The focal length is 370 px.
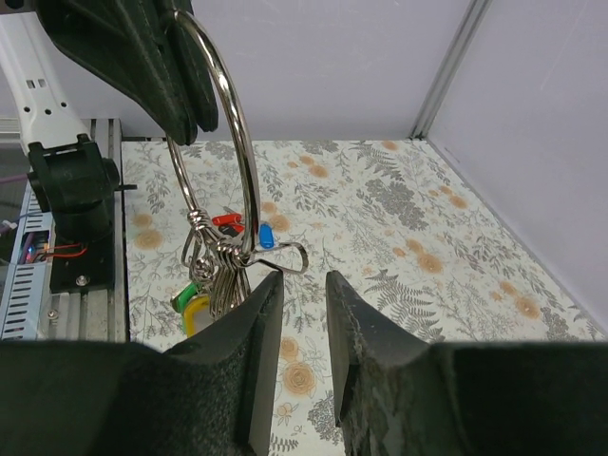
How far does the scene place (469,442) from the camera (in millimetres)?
29

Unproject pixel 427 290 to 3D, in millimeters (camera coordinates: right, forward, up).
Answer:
(191, 588, -92)

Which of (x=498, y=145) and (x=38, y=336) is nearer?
(x=38, y=336)

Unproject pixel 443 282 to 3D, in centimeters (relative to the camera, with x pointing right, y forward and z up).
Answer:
(22.2, 60.7, -8.2)

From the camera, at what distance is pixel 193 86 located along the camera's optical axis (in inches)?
5.04

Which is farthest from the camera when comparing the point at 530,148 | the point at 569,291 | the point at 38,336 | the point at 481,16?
the point at 481,16

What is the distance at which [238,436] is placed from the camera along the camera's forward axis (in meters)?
0.065

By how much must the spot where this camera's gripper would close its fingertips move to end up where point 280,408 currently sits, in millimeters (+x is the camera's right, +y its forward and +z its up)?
(-29, 265, -178)

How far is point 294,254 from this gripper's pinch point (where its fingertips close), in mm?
431

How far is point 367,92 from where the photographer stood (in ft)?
2.852

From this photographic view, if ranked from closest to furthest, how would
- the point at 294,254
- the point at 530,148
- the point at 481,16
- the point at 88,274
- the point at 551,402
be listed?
the point at 551,402 < the point at 88,274 < the point at 294,254 < the point at 530,148 < the point at 481,16

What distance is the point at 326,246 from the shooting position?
607mm

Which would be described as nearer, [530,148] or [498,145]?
[530,148]

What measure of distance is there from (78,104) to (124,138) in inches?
3.76

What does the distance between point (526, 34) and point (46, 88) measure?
801 millimetres

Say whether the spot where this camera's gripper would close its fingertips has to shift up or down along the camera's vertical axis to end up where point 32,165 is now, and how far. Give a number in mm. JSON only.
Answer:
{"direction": "up", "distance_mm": 90}

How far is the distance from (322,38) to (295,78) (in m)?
0.094

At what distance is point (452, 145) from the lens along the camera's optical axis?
911mm

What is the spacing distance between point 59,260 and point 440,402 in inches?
21.62

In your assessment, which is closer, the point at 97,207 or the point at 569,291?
the point at 97,207

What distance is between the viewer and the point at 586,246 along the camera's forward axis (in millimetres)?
647

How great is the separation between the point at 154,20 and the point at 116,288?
1.398 ft

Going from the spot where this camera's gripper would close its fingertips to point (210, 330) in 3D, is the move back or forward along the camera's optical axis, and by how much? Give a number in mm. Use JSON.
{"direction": "back", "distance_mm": 62}

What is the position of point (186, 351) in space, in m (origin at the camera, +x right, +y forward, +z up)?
(-0.023, 0.072, -0.023)

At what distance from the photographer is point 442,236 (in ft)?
2.269

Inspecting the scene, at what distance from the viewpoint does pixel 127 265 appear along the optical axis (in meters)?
0.500

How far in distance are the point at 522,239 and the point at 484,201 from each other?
4.49 inches
